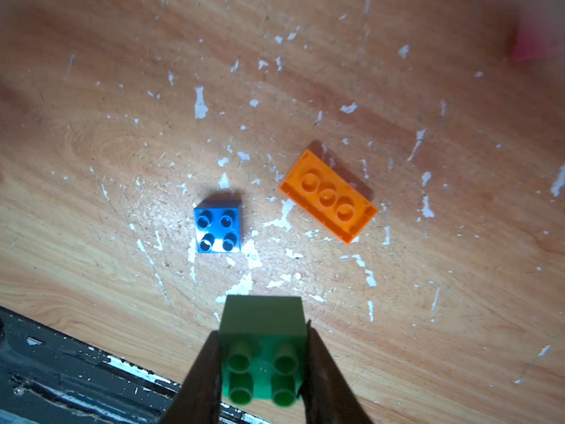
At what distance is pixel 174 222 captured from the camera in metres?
0.183

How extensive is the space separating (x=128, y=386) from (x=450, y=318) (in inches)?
11.93

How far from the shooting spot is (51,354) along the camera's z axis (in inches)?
8.44

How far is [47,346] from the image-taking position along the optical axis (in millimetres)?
212

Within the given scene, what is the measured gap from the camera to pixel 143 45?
0.492ft

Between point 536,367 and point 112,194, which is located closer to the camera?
point 112,194

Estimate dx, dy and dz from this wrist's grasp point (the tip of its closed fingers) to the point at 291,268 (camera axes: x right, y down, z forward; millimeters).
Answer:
(14, -6, 100)

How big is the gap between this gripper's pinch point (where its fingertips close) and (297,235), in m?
0.100

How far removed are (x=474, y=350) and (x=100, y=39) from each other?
14.47 inches

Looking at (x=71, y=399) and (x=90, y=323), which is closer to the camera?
(x=90, y=323)

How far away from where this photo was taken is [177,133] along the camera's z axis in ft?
0.542

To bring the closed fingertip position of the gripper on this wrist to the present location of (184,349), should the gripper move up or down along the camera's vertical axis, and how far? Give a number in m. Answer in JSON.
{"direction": "down", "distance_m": 0.070}

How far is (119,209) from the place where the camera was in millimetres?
178

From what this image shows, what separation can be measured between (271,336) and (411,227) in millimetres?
150

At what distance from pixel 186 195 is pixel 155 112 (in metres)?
0.059

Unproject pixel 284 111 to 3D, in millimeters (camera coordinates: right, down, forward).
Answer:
(1, -65, 164)

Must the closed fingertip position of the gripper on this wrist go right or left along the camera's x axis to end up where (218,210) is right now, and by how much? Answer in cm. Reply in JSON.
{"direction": "left", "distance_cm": 3.8}

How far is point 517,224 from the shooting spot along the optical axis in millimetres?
191

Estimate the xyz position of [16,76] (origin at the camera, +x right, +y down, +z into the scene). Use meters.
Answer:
(-0.190, -0.090, 0.151)

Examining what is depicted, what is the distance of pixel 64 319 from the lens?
203 millimetres

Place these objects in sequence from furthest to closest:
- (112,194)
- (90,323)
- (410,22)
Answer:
1. (90,323)
2. (112,194)
3. (410,22)

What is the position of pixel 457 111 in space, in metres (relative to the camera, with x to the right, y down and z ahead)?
(0.116, -0.063, 0.168)

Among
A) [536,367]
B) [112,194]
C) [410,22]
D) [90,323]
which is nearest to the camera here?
[410,22]

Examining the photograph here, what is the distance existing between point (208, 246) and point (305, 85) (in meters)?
0.123

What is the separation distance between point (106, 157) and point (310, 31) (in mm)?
167

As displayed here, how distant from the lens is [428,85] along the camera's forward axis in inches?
6.44

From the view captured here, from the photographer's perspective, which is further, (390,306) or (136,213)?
(390,306)
